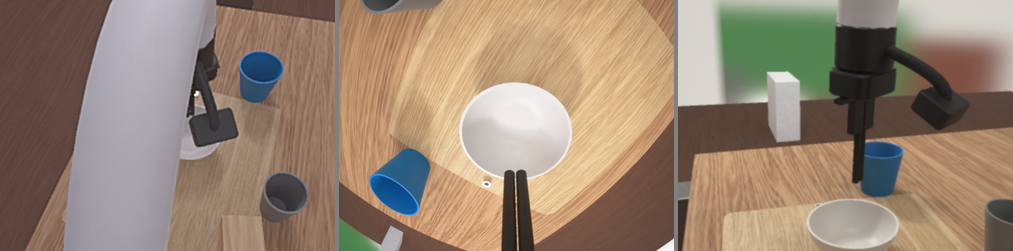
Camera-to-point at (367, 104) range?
The camera is 24.8 centimeters from the point at (367, 104).
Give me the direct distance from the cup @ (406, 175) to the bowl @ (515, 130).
Roughly 16.5 centimeters in a straight line.
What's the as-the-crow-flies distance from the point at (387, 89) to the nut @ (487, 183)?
Estimated: 22.1 centimeters.
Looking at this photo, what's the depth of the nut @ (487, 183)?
Roughly 29.9 centimeters from the viewpoint.
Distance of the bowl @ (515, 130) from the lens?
Around 24.5 centimeters.
